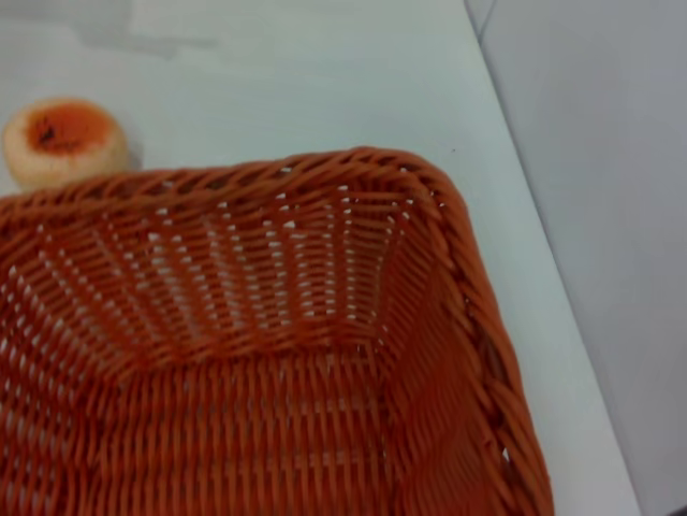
When you look at this picture and think about how far things are from the camera, which would you say is nearer, the spot at pixel 347,105 or the spot at pixel 617,417? Return JSON.
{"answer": "spot at pixel 617,417"}
When you look at this picture and think about how far things are from the camera, which would you say is nearer, the spot at pixel 393,108 or the spot at pixel 535,366? Return JSON.
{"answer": "spot at pixel 535,366"}
When you look at this picture and think about how far things are from the camera, which would you say is nearer, the spot at pixel 16,47 or the spot at pixel 604,229? Return JSON.
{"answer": "spot at pixel 604,229"}
How far does the spot at pixel 347,105 sit from the spot at pixel 393,108 (centimeters)? Return JSON.
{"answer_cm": 3.5}
How far apart are the spot at pixel 604,229 and the spot at pixel 617,417 in real space, point to point (centimeters)? Return JSON.
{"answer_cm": 10.6}
Measure how far the spot at pixel 296,74 and the spot at pixel 535,366 are from each other. [centimeters] Return JSON.
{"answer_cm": 27.3}
i need the depth for the spot at pixel 296,74
[centimeters] Return JSON.
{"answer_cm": 49.0}
